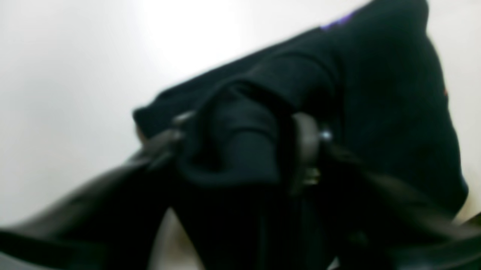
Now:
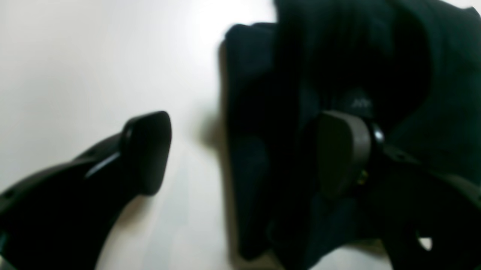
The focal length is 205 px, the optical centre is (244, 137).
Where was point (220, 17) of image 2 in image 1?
[94, 47]
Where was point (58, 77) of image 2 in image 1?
out of view
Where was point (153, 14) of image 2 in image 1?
[20, 64]
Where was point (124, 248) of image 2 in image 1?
out of view
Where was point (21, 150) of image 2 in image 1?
out of view
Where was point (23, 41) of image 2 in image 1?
out of view
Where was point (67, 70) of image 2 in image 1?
out of view
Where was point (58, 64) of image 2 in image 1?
out of view
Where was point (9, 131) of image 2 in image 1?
out of view
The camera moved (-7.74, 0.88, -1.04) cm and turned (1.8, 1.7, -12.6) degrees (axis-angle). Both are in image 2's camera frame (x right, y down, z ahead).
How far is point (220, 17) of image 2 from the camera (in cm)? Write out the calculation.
In image 1: (94, 47)
Lens distortion: small
Without the rotation = (94, 47) rotated by (-1.8, -1.7, 12.6) degrees = (110, 22)
Disparity in x = 110 - 220 = -110 px
Pixels from centre = 110 - 244 = -134 px
Depth = (focal length * move right - pixels from centre * move ahead) / disparity = (205 * (-7.74) - (-134) * (-1.04)) / (-110) = (-1586.7 - 139.36) / (-110) = -1726.06 / (-110) = 15.7 cm
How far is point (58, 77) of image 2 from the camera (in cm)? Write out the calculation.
In image 1: out of view, so can't triangulate
Depth ≈ 12.5 cm
